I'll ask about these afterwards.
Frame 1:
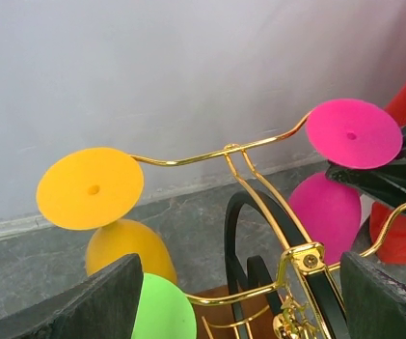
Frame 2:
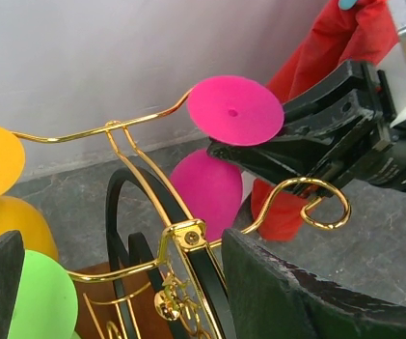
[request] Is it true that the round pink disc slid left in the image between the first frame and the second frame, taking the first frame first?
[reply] Yes
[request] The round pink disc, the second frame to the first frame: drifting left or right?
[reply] Right
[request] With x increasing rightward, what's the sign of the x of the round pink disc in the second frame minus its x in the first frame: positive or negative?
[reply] Negative
